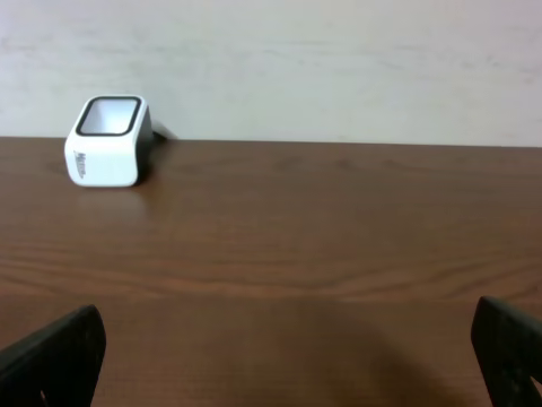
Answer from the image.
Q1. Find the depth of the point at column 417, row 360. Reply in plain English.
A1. In this image, the depth of the point at column 417, row 360 is roughly 263 mm.

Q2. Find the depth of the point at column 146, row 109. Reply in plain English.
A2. In this image, the depth of the point at column 146, row 109 is roughly 496 mm.

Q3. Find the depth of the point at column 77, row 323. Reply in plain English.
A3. In this image, the depth of the point at column 77, row 323 is roughly 85 mm.

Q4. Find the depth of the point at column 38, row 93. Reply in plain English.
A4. In this image, the depth of the point at column 38, row 93 is roughly 577 mm.

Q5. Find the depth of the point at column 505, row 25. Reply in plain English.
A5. In this image, the depth of the point at column 505, row 25 is roughly 497 mm.

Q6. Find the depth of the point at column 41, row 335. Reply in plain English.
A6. In this image, the depth of the point at column 41, row 335 is roughly 78 mm.

